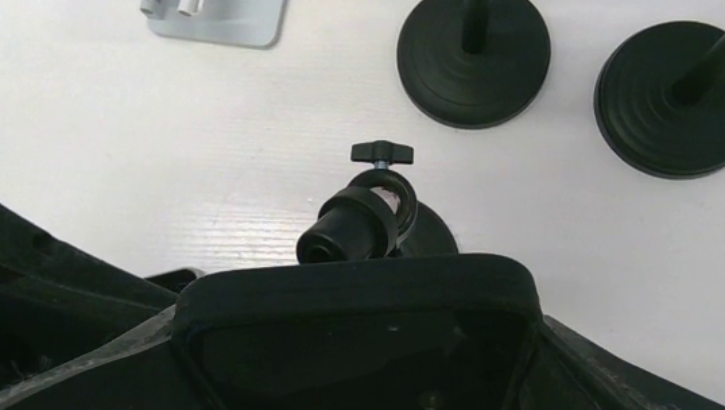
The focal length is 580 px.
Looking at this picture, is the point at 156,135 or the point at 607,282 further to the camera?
the point at 156,135

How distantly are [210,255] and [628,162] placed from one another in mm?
314

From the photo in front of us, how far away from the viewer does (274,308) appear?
10.5 cm

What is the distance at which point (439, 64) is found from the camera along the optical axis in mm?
429

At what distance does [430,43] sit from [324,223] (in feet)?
0.922

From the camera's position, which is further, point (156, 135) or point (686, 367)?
point (156, 135)

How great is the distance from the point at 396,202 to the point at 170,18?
34.8cm

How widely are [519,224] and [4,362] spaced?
33.2 cm

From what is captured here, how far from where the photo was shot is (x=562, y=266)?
16.03 inches

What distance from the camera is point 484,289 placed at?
10.7cm

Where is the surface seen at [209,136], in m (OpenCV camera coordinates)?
(-0.120, -0.053, 0.463)

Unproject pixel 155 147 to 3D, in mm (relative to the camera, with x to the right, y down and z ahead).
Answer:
(-164, -45, 468)

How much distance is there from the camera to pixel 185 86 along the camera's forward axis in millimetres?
474

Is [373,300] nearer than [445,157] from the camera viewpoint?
Yes

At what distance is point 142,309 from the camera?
173 millimetres

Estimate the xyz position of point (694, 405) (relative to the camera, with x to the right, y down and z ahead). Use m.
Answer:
(0.048, 0.029, 0.081)

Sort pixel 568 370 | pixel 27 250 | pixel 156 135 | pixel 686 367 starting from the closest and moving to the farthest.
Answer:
pixel 568 370 < pixel 27 250 < pixel 686 367 < pixel 156 135

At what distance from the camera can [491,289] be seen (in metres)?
0.107

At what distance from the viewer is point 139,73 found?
1.581ft

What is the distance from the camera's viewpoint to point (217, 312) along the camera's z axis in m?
0.106

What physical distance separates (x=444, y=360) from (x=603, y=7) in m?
0.400

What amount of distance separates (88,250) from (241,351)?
0.400 meters

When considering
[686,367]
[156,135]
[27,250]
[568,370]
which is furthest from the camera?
[156,135]
